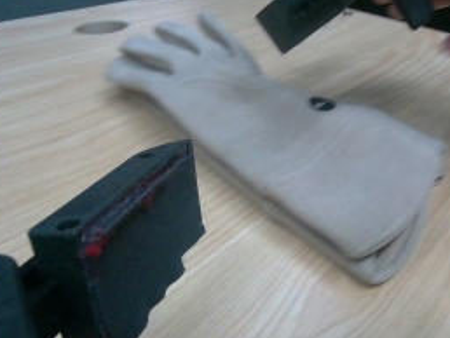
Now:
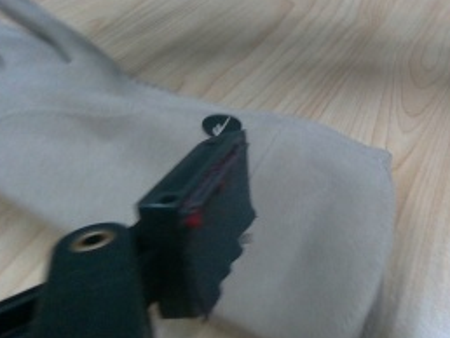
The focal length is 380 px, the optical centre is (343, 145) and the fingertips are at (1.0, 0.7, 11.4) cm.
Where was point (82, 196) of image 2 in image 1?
[221, 134]
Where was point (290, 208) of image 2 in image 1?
[358, 160]
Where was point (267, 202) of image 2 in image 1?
[341, 153]
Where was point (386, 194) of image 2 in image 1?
[433, 163]
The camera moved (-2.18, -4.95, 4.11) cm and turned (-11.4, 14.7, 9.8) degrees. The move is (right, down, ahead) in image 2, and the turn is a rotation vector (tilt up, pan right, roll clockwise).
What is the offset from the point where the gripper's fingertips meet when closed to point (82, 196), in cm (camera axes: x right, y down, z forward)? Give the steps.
Match in image 1: (221, 134)
Lens distortion: small
With the camera's turn undone = (221, 134) rotated by (11.4, -14.7, -9.8) degrees = (90, 84)
Disparity in y = 84 - 196 = -112 px
Pixels from centre = 84 - 145 = -61 px
Depth = (focal length × move down - pixels from centre × move ahead) / disparity = (380 × (-4.95) - (-61) × 4.11) / (-112) = (-1881 - (-250.71)) / (-112) = -1630.29 / (-112) = 14.6 cm
Right of the camera = (x - centre x) × depth / focal length = (82 - 343) × 14.6 / 380 = -10.0 cm
Down from the camera = (y - centre y) × depth / focal length = (196 - 145) × 14.6 / 380 = 2.0 cm
Offset = (right, down, depth) - fingertips = (-10.0, 2.0, 14.6) - (1.0, 0.7, 11.4) = (-11.0, 1.3, 3.2) cm
Between the fingers? no
